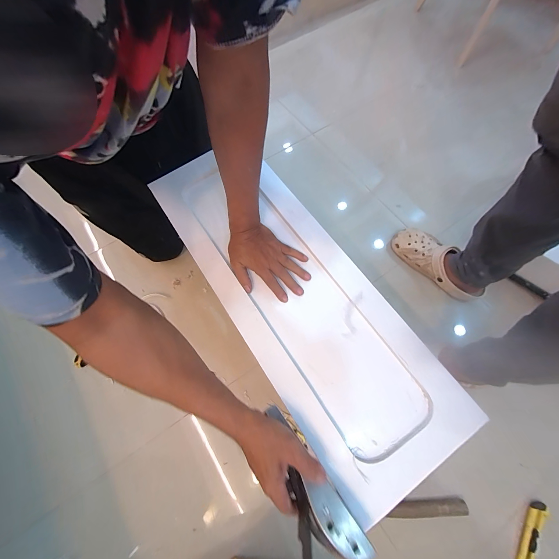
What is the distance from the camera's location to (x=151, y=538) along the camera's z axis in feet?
1.803

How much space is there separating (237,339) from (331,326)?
1.158ft

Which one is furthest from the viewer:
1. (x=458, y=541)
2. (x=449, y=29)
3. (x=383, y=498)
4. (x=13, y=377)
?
(x=449, y=29)

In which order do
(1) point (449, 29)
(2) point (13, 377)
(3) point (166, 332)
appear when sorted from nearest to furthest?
(3) point (166, 332) < (2) point (13, 377) < (1) point (449, 29)

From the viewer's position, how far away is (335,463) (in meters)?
0.359

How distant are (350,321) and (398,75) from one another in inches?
66.08

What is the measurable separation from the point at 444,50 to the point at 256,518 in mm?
2098

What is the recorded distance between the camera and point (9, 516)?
60.0 centimetres

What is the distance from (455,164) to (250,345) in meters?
1.522

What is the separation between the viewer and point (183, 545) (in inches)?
21.65

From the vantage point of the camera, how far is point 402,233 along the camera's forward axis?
752 mm

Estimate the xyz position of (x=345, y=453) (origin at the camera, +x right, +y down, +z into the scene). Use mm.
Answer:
(98, 258, 365)

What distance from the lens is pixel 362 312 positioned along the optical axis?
437mm

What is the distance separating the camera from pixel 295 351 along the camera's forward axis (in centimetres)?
42.7

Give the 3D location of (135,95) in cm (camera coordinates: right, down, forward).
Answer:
(-15.0, -19.1, 25.6)

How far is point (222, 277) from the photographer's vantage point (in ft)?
1.528

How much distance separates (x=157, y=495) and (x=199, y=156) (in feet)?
2.618

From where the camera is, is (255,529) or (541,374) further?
(255,529)

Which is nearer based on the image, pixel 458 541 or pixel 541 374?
pixel 541 374

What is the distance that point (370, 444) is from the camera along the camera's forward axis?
1.237 feet

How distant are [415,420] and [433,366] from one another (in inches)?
3.52

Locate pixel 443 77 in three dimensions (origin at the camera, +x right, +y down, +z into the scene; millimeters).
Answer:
(866, -1068, 1301)

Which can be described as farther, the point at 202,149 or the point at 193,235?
the point at 202,149
